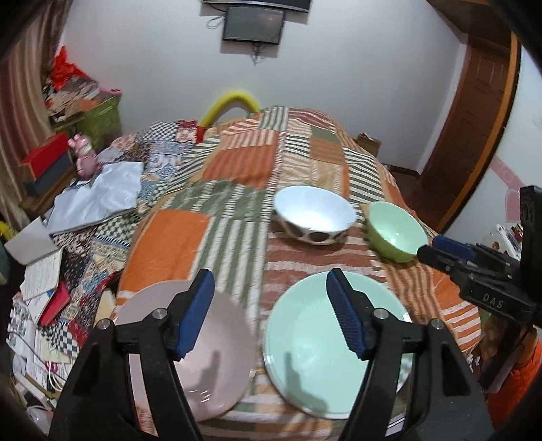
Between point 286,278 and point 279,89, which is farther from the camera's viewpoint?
point 279,89

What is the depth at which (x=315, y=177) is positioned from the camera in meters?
0.510

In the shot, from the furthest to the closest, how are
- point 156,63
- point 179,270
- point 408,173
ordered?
point 408,173 → point 156,63 → point 179,270

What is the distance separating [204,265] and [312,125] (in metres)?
0.641

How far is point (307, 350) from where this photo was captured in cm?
19.9

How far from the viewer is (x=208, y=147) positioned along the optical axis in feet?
2.101

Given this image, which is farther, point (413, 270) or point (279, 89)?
point (279, 89)

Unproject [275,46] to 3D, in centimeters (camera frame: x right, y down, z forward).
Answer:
(2.8, -121.8, 110.4)

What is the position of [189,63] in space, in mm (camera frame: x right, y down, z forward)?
(-590, -1117, 1103)

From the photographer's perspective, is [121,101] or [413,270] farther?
[121,101]

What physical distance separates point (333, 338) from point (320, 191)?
0.274 meters

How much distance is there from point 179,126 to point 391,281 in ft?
3.425

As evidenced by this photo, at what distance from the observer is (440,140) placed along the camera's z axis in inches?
62.80

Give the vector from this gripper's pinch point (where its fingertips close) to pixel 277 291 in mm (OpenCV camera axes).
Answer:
(8, 61, 132)

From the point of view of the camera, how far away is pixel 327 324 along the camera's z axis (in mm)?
225

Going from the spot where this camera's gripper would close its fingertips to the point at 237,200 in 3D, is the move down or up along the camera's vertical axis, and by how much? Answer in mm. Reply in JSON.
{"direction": "up", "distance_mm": 72}

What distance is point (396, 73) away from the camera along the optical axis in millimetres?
1238

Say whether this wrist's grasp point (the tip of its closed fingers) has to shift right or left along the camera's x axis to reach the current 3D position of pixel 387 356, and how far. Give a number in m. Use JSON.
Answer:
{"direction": "right", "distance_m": 0.039}

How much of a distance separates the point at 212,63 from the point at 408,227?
1.540 meters

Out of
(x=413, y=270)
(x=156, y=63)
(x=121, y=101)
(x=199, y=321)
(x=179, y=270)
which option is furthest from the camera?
(x=121, y=101)

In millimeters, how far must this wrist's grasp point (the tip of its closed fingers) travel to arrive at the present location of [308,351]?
138

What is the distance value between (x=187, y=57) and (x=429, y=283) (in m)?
1.739

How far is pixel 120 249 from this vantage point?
1.538ft

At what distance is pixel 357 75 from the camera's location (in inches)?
50.42

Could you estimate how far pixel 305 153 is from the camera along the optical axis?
586 mm

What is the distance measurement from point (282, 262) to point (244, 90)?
4.809 feet

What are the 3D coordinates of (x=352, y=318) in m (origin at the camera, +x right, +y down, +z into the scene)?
(0.034, 0.042, 0.076)
